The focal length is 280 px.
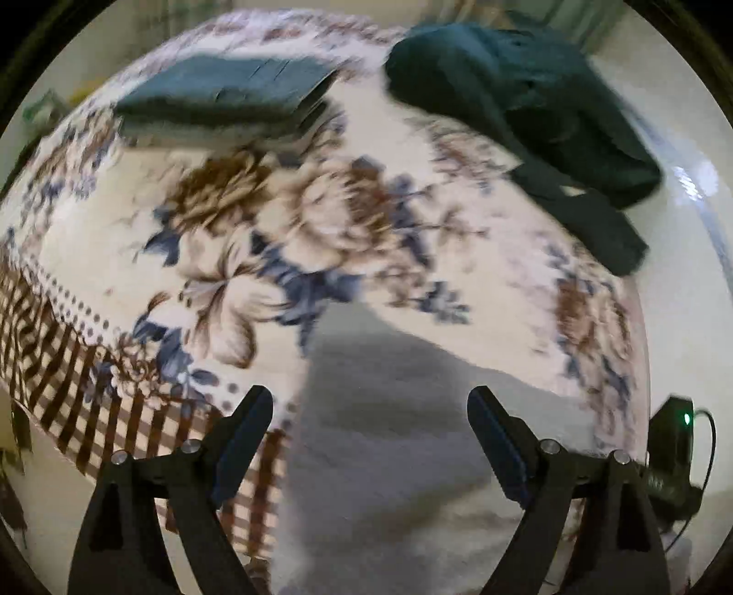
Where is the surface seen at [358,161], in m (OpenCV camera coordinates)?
(-0.017, -0.229, 0.389)

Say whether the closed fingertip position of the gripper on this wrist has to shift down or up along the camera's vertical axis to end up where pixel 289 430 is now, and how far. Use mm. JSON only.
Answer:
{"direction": "down", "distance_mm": 80}

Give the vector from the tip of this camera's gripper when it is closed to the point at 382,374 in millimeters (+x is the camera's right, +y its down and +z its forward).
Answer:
(13, 31, 150)

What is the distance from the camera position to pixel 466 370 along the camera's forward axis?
12.08 inches

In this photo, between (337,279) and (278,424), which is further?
(337,279)

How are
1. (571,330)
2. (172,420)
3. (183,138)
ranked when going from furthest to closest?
(571,330), (183,138), (172,420)

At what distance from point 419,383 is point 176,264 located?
30.5 cm

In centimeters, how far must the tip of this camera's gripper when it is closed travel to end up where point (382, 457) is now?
16.1

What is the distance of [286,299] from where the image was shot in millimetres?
286

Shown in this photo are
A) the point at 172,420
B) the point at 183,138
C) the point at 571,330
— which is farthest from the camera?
the point at 571,330

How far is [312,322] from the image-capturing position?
11.47 inches

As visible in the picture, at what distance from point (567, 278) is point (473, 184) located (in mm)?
246

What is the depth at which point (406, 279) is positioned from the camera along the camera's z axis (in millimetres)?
334

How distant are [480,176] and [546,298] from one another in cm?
24.8

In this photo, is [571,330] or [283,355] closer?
[283,355]

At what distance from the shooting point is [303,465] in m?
0.231

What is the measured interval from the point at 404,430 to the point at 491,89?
653 mm

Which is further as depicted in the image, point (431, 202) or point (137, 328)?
point (431, 202)

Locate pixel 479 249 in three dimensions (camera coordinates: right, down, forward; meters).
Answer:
(0.159, -0.088, 0.379)

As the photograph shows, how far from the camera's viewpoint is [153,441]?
0.637 feet

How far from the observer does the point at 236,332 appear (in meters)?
0.262

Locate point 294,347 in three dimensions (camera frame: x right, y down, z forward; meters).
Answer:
(-0.077, 0.038, 0.277)

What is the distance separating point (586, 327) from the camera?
393 mm

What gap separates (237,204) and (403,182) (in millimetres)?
241

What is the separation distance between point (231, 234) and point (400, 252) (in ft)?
0.689

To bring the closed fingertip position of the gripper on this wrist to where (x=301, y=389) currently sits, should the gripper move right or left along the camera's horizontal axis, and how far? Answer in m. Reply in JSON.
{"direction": "left", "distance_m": 0.066}

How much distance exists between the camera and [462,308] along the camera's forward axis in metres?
0.338
